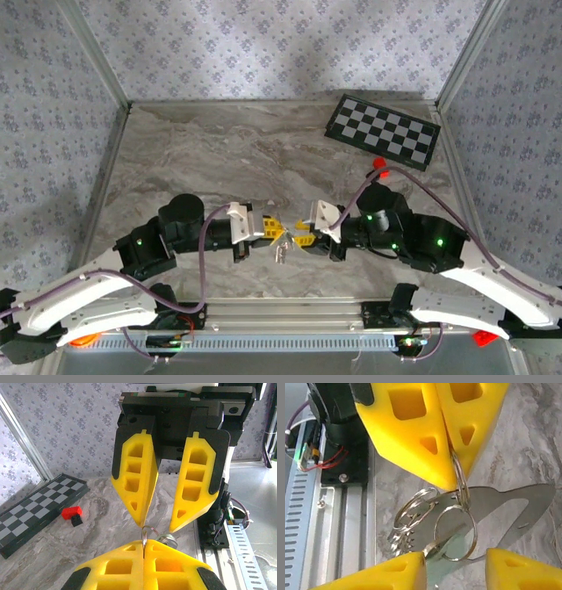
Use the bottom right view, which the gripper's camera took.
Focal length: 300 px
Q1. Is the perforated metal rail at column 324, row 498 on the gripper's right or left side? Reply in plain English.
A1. The perforated metal rail at column 324, row 498? left.

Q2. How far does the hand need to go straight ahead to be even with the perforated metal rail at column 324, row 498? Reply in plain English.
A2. 0.301 metres forward.

